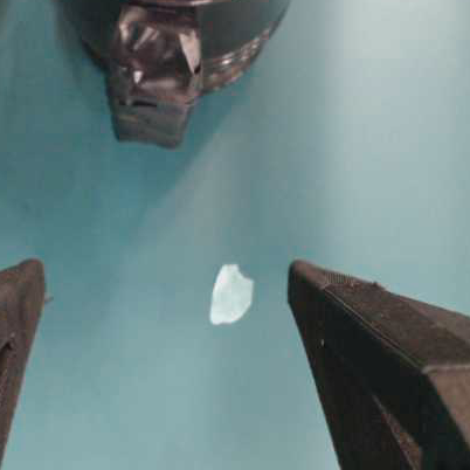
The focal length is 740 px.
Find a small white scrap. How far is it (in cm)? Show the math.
Pixel: (229, 294)
Endpoints: (229, 324), (236, 263)
Size in the image = √((236 − 229)² + (324 − 263)²) = 61 px
Real size ≈ 1.9 cm
Distance = focal length × real size / size in the image = 740 × 1.9 / 61 = 23.0 cm
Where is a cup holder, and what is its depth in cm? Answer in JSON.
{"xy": [172, 13], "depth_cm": 17.0}
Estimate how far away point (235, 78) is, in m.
0.237
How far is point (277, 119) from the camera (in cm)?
24.0
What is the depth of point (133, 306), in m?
0.227
